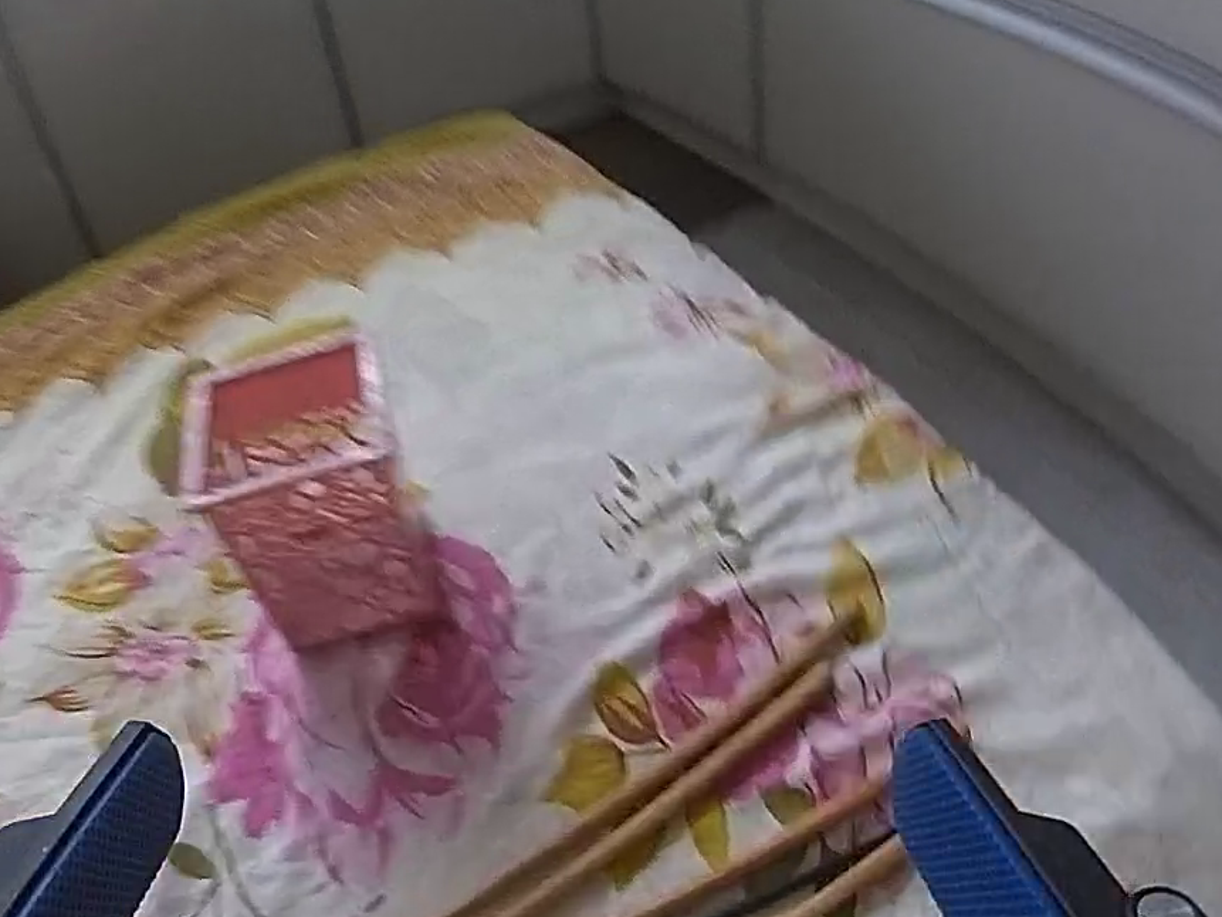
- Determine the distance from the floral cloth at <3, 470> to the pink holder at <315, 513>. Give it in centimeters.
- Just about 30.0 cm.
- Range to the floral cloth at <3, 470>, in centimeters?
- Looks like 47.0 cm.
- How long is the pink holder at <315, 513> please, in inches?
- Roughly 4.9 in at its longest.
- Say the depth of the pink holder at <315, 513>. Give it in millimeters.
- Close to 309 mm.
